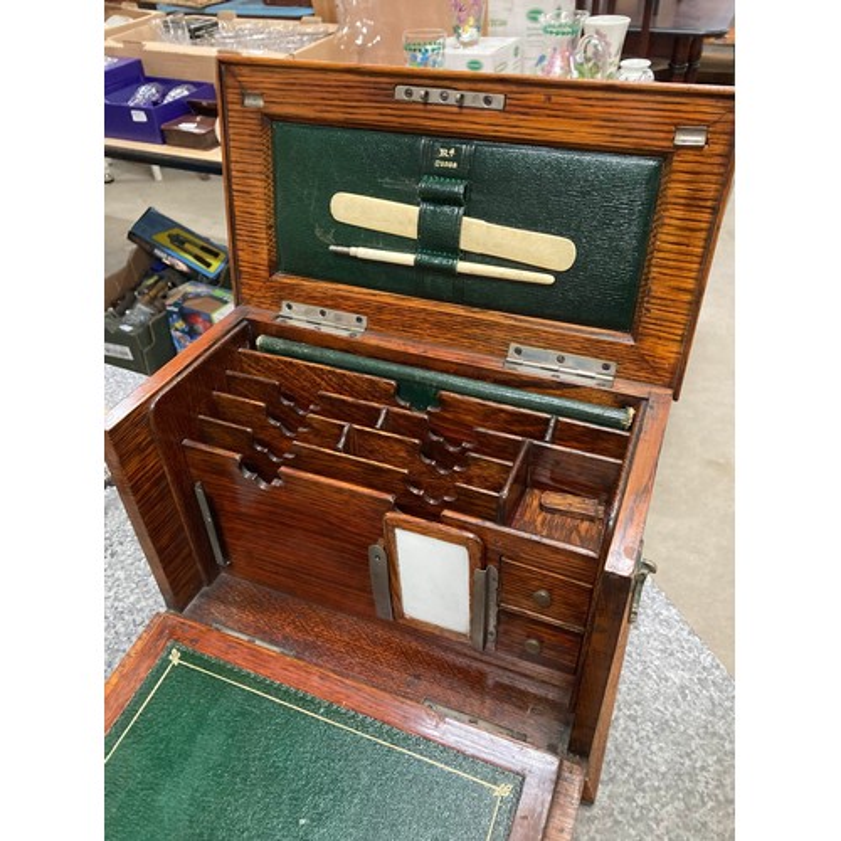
Compute the real length of the ivory letter opener seen at 470,231. (in cm) 19.4cm
Report the depth value at the wooden box lid seen at 507,182. (in cm) 76.1cm
the depth at the ivory letter opener seen at 470,231 in cm? 77.9cm
Quick one: depth of the green leather lid panel seen at 491,195 in cm? 77.0cm
Guess the length of the wooden box lid seen at 507,182. (in cm) 38.2cm
Please estimate how far the wooden box lid seen at 507,182 lies from the ivory letter opener seen at 470,231. (in cm) 4.7cm
